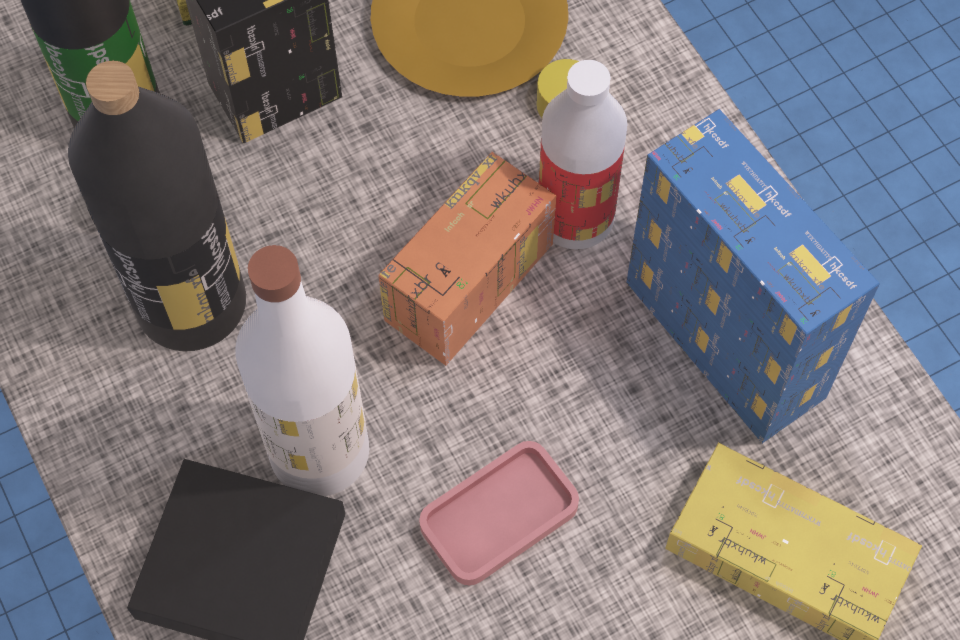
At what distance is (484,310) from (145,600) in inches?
13.14

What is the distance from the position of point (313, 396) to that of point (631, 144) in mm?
424

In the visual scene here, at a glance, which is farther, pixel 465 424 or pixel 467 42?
pixel 467 42

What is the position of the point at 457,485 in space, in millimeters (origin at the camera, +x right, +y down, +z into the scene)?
(-17, 122, 1246)

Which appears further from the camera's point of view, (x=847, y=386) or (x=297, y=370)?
(x=847, y=386)

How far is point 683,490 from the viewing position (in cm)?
125.8

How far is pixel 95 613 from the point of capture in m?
1.940

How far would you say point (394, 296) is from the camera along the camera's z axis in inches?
49.59

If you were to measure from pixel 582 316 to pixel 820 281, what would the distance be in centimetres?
25.5

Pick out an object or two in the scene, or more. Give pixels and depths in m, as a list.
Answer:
- tray [499, 512]: 1.248 m

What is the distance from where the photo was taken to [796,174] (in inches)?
86.02

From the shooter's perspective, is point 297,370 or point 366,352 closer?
point 297,370

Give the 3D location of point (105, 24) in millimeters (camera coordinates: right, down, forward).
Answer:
(-276, -217, 1240)

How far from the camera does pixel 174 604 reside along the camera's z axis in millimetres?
1191

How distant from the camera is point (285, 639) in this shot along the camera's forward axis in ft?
3.872

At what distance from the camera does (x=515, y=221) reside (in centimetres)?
126.5

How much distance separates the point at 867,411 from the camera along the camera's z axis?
4.215ft

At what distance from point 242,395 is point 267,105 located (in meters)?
0.241
